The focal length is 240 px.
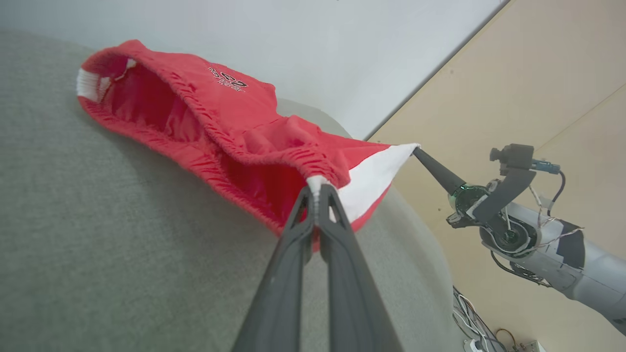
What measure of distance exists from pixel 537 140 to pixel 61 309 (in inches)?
49.13

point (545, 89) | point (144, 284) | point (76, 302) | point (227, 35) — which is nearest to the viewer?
point (76, 302)

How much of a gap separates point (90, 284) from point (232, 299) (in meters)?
0.074

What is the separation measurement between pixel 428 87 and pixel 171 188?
1.108m

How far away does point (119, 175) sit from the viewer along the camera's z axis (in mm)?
151

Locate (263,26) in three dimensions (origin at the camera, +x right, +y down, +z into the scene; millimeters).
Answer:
(-97, -309, 443)

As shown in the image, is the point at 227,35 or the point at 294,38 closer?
the point at 227,35

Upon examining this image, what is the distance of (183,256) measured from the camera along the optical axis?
0.476 ft

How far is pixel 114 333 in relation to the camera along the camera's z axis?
101 mm

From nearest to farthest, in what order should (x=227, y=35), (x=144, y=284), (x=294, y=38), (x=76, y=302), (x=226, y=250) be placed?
1. (x=76, y=302)
2. (x=144, y=284)
3. (x=226, y=250)
4. (x=227, y=35)
5. (x=294, y=38)

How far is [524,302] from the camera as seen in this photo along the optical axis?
0.966 m

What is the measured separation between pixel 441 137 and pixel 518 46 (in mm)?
426

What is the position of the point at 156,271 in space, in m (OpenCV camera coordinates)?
(-0.088, 0.047, 0.129)

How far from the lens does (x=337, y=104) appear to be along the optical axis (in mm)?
810

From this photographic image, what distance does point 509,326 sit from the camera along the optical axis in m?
1.019

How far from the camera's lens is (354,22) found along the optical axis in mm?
572

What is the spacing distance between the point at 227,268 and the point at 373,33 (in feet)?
2.341

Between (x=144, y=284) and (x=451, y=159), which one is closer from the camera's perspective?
(x=144, y=284)

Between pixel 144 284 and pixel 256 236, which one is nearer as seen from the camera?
pixel 144 284

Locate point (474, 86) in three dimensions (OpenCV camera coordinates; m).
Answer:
(0.647, -0.412, 0.940)

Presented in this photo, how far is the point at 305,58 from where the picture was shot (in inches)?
22.49

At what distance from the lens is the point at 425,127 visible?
3.379 ft

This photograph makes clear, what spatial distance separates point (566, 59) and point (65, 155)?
1.307 metres
